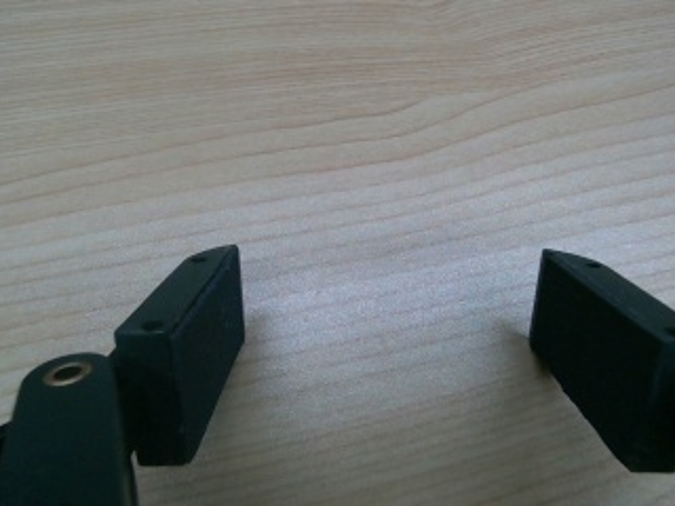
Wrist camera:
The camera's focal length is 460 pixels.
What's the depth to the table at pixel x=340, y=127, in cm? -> Its depth is about 14.3 cm.
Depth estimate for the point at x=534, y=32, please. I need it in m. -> It's about 0.164 m away.
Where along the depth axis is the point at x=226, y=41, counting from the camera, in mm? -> I'd say 162 mm.
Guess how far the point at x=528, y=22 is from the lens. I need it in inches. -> Roughly 6.6 in from the viewpoint.
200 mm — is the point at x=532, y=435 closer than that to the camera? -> yes
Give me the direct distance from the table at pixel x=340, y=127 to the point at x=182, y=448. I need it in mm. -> Straight line: 104 mm.
